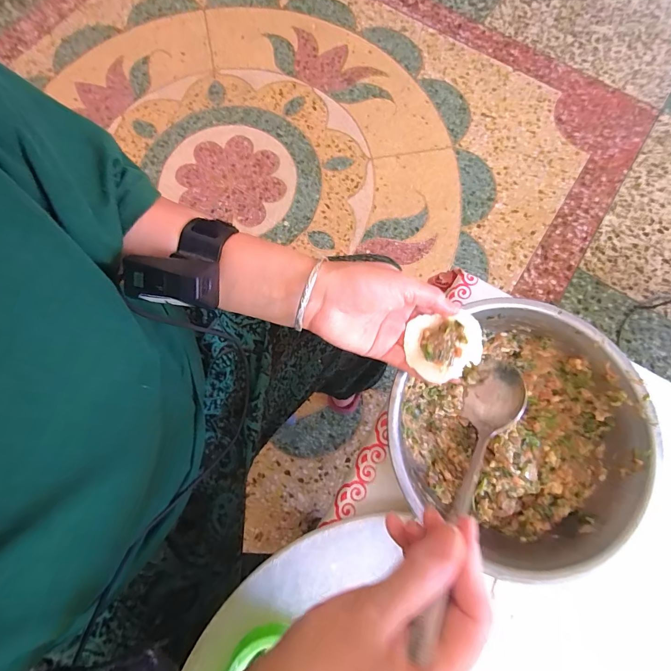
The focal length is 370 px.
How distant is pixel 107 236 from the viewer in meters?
0.27

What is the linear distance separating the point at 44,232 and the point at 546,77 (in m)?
1.63

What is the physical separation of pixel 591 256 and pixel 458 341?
1.07m

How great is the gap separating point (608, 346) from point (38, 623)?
486 millimetres

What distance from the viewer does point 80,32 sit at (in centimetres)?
127.7

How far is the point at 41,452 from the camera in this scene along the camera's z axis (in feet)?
0.72

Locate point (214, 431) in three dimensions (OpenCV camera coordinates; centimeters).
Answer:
(-15.7, 12.3, 48.9)

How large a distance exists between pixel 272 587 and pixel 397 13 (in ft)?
5.76

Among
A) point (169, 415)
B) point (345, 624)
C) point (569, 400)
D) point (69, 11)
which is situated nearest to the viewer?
point (345, 624)

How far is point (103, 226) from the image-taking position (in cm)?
26.8

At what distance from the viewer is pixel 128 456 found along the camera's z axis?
0.29m

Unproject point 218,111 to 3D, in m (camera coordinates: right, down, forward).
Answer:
(-0.391, -0.756, 1.207)

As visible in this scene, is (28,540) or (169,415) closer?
(28,540)

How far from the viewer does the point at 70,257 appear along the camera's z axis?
0.779ft

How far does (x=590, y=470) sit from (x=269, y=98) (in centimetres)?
136.0

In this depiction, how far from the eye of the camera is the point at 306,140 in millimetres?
1199

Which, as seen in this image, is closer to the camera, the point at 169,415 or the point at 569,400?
the point at 169,415

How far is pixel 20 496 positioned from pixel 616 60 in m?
1.92

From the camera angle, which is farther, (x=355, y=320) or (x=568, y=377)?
(x=568, y=377)

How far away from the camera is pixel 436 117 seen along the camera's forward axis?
121.3 cm

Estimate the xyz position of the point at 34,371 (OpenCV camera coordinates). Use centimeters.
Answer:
(-17.2, 2.0, 21.6)

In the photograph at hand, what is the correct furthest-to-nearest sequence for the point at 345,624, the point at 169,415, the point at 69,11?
the point at 69,11 > the point at 169,415 > the point at 345,624

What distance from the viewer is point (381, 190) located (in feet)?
3.79
